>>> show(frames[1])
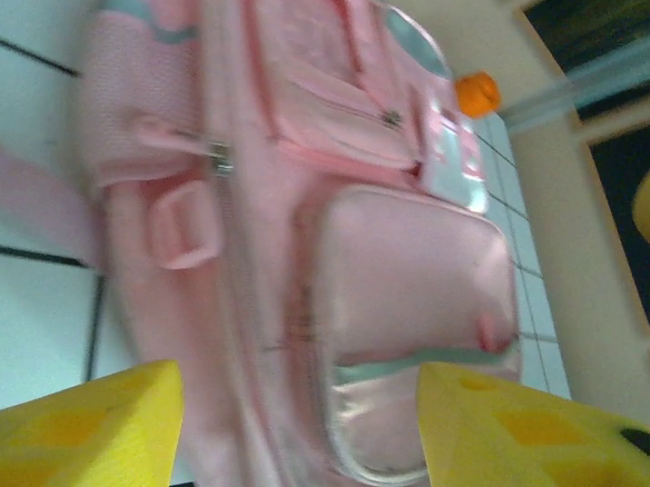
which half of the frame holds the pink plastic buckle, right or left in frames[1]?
Left.
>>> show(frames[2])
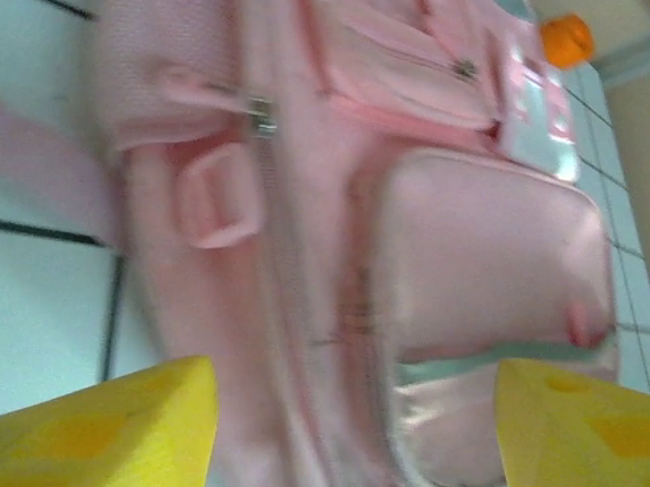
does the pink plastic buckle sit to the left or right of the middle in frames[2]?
Left.
